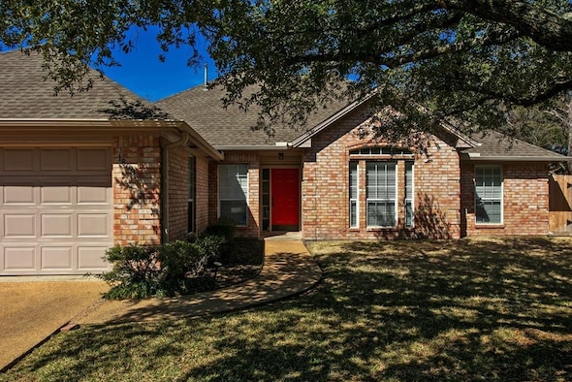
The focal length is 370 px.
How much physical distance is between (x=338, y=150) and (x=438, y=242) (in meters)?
4.40

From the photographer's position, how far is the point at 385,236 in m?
12.7

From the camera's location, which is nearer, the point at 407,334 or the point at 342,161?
the point at 407,334

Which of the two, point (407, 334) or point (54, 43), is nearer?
point (407, 334)

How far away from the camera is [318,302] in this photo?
19.0 feet

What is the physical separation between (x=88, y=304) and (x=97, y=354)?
1.98 meters

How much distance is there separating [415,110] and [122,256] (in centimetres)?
566

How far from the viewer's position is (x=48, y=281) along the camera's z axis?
686 centimetres

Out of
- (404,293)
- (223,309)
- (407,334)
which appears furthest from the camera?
(404,293)

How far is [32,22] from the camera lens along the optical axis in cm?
523

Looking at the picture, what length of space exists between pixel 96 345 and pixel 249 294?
2.55 m

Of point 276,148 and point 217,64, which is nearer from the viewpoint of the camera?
point 217,64

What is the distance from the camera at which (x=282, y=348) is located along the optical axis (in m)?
4.12

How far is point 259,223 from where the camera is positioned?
43.0 ft

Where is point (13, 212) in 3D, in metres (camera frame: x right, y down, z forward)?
(-5.27, 0.42, 7.02)

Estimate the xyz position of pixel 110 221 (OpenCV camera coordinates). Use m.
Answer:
(-3.39, 0.59, 7.03)

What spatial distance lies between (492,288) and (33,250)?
28.3 ft

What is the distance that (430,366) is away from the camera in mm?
3772

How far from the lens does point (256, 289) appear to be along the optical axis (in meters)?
6.50

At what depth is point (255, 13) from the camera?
16.3 feet

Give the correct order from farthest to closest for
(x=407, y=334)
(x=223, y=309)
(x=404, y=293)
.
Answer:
(x=404, y=293) > (x=223, y=309) > (x=407, y=334)

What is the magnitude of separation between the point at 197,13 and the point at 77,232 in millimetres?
4785

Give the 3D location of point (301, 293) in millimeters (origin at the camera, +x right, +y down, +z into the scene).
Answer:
(254, 1751, 6320)
